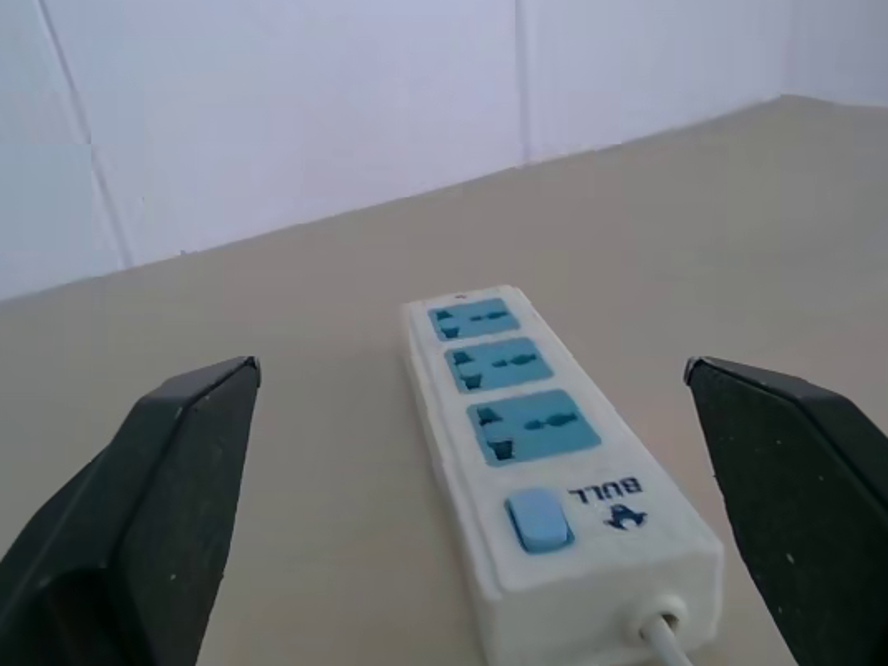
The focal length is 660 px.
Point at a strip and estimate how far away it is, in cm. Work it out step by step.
Position in the image: (542, 461)
Endpoints: (456, 518), (658, 465)
Size in pixels = √((658 - 456)² + (518 - 465)²) = 209 px
Real size ≈ 5.6 cm
Depth = focal length · real size / size in pixels = 660 · 5.6 / 209 = 17.7 cm
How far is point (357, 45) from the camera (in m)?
0.52
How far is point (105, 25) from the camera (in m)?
0.43
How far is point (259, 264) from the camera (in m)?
0.53
